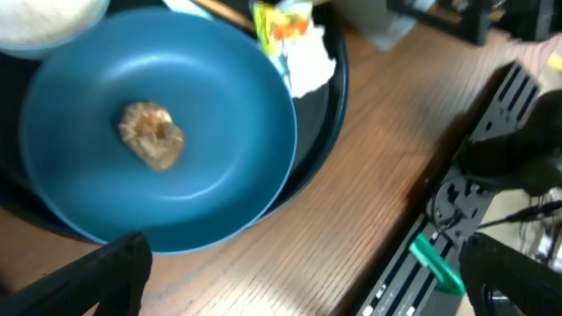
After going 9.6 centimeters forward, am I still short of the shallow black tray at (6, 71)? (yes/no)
Yes

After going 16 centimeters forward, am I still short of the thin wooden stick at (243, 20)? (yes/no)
Yes

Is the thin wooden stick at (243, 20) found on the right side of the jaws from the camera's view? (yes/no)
No

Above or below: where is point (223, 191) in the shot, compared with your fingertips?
Above

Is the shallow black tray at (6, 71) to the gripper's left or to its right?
Left

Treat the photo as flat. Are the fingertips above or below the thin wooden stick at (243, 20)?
Below

